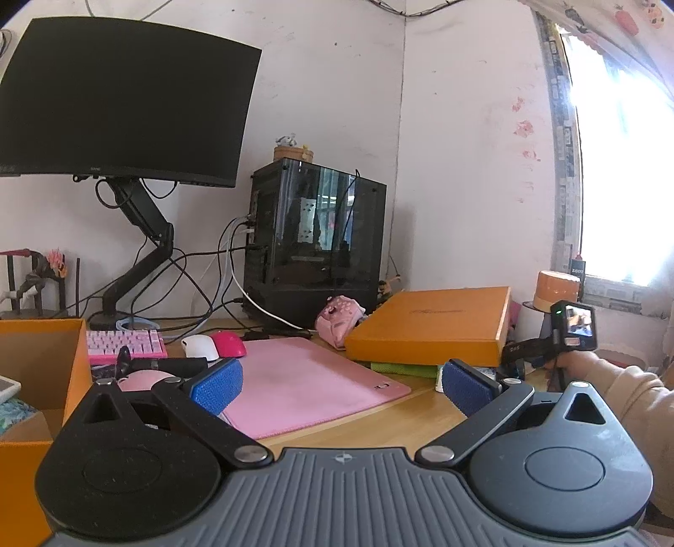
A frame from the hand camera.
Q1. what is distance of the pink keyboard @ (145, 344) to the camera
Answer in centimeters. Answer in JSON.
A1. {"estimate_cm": 46.5}

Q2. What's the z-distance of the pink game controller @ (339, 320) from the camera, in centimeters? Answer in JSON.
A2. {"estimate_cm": 66.0}

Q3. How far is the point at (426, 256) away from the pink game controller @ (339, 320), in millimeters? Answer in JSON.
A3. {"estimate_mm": 560}

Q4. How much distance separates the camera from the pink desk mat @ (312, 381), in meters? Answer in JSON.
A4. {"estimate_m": 0.482}

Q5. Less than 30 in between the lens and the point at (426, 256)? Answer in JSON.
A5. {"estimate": false}

